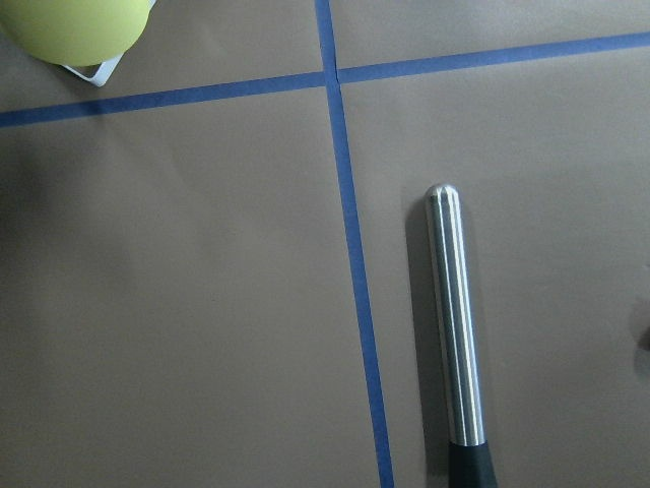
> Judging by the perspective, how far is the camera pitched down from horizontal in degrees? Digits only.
86
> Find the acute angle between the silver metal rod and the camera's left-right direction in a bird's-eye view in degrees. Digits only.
84
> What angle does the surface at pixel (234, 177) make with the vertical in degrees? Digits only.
90
